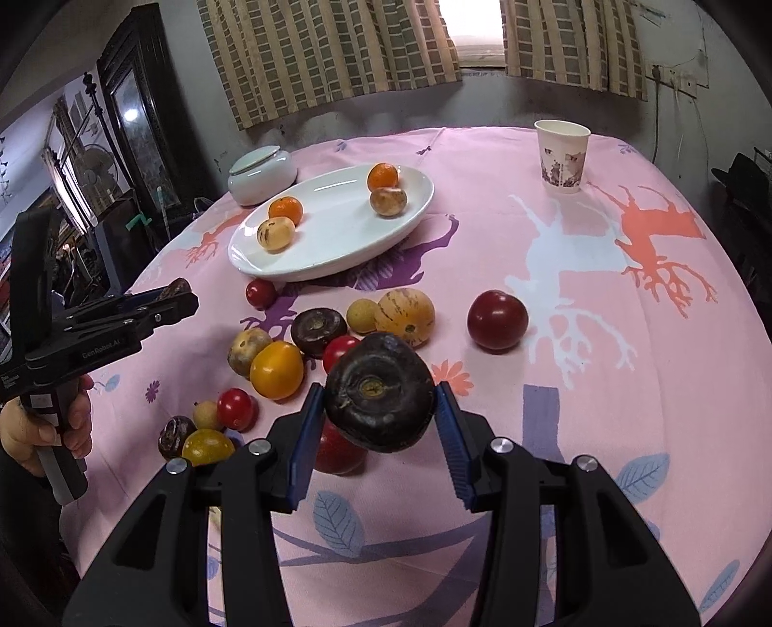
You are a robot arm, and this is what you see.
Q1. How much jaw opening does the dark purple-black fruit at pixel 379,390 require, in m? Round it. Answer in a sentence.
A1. The real-world width of the dark purple-black fruit at pixel 379,390 is close to 0.04 metres.

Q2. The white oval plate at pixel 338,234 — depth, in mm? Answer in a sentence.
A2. Measured from the camera, the white oval plate at pixel 338,234 is 330 millimetres away.

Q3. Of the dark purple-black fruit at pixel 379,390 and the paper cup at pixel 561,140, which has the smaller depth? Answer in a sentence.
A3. In this photo, of the dark purple-black fruit at pixel 379,390 and the paper cup at pixel 561,140, the one closer to the camera is the dark purple-black fruit.

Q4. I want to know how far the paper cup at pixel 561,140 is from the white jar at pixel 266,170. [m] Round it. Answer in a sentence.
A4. The estimated distance from the white jar at pixel 266,170 to the paper cup at pixel 561,140 is 0.46 metres.

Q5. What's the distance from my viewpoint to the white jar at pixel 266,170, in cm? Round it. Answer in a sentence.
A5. The white jar at pixel 266,170 is at a depth of 45 centimetres.

